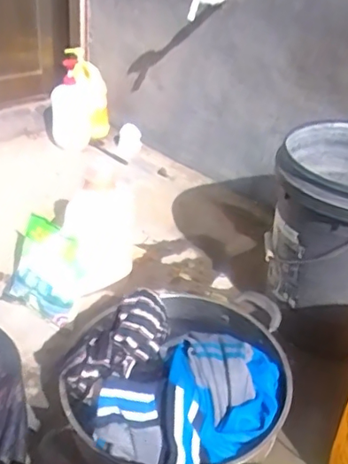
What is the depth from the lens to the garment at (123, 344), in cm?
81.6
